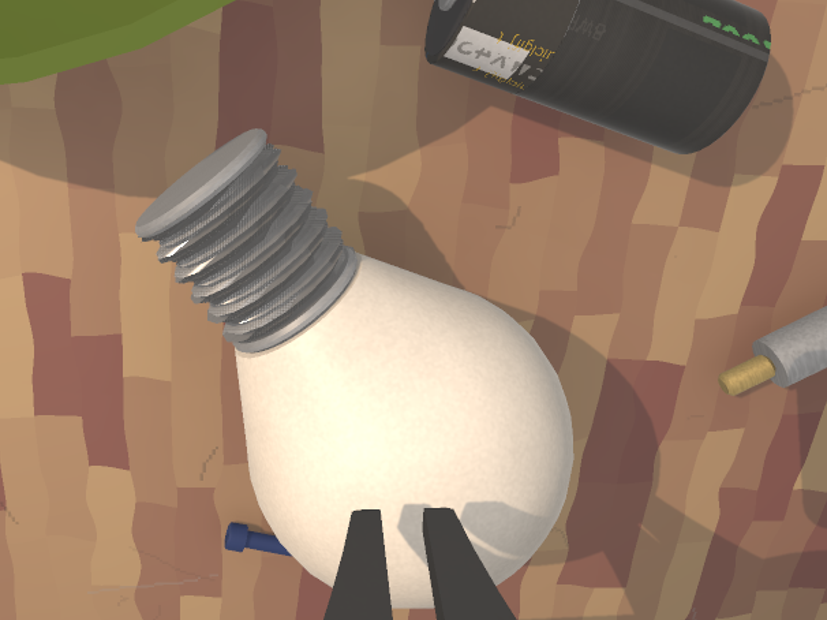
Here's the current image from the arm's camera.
(1) Are the gripper and the plug at pixel (820, 339) aligned to within 0.05 meters? True or false?
Solution: false
(2) Lateral offset, tool tip to the battery at pixel (610, 56), in meters?
Solution: The left/right displacement of the battery at pixel (610, 56) relative to the tool tip is 0.035 meters to the right.
(3) Measure the gap from the fingertips to the bulb at pixel (365, 378). Measure in meters.
Solution: Measured at the fingertips, my distance to the bulb at pixel (365, 378) is 0.021 meters.
(4) Which direction and how far sideways to align the fingertips with the bolt at pixel (251, 540), in meters?
Solution: The side offset from the fingertips to the bolt at pixel (251, 540) works out to 0.026 meters to the left.
(5) fingers to the surface at (689, 488) how far
Measure in meters.
Solution: Straight-line range from the fingertips to the surface at (689, 488): 0.118 meters.
(6) Still short of the battery at pixel (610, 56) after the jaws advance 0.039 meters straight ahead? True or false?
Solution: true
